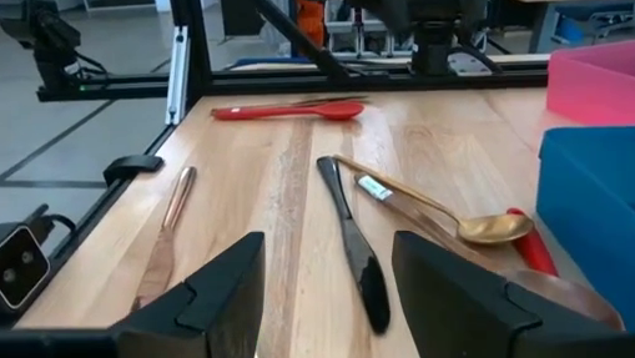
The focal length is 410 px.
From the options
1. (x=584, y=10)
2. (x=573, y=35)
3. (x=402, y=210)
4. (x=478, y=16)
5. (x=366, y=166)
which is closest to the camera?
(x=478, y=16)

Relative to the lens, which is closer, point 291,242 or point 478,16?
point 478,16

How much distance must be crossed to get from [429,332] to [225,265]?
4.5 centimetres

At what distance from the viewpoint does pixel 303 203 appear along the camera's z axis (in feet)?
1.208

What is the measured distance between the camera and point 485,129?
0.496 meters

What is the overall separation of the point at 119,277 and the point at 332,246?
0.531 feet

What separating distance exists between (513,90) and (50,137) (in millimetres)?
2853

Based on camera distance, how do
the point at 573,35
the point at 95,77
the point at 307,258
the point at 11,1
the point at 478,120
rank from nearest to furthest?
the point at 307,258 < the point at 478,120 < the point at 11,1 < the point at 95,77 < the point at 573,35

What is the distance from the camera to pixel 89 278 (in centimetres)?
28.8

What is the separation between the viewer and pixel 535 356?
56 mm

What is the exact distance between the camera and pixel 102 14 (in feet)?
16.613

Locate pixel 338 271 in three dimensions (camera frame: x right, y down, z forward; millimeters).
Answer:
(15, 67, 293)

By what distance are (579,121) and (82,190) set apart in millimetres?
2103

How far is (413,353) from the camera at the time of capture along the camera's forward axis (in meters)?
0.235

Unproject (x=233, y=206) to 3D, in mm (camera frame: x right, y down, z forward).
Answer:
(-77, 25, 367)

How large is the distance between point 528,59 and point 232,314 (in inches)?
29.34

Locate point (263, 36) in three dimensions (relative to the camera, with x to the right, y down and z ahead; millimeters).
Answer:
(-370, -968, 2728)

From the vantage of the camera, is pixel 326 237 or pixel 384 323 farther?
pixel 326 237

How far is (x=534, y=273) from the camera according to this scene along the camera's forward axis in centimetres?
25.7

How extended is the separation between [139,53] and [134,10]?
2.163 m

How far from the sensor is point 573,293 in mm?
235

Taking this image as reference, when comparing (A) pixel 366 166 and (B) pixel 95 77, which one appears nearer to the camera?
(A) pixel 366 166

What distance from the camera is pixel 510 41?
3.651 meters
